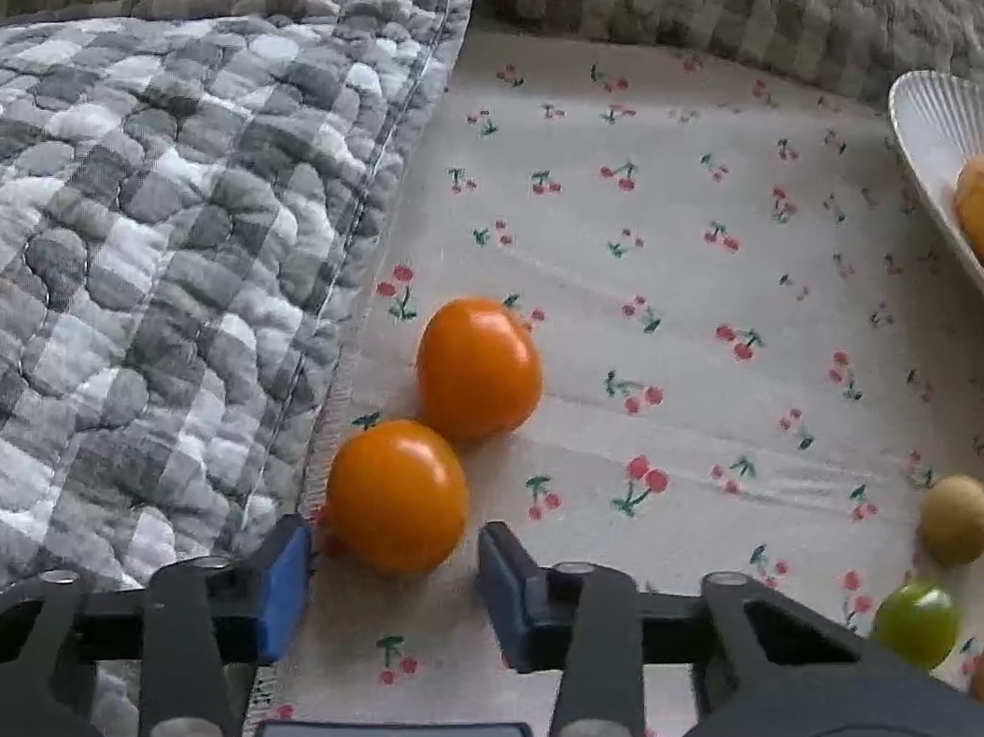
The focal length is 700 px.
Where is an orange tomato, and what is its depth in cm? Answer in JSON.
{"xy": [478, 356], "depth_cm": 17.1}
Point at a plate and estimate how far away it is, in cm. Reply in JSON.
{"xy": [945, 121], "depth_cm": 24.2}
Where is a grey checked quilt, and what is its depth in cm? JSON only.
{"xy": [17, 298], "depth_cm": 13.3}
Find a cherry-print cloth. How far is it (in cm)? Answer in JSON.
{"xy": [768, 348], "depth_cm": 20.4}
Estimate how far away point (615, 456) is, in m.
0.18
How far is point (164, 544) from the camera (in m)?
0.13
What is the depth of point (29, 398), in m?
0.13
